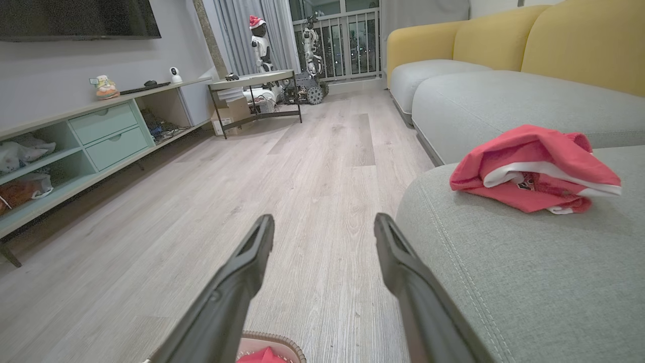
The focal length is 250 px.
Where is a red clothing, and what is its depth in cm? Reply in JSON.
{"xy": [534, 169], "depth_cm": 31.6}
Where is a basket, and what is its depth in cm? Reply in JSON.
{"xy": [256, 341], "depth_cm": 47.1}
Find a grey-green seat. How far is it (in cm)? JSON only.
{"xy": [538, 271], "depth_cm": 26.4}
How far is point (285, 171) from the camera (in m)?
1.492
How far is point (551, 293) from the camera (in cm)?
24.2
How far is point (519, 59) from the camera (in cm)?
152.1
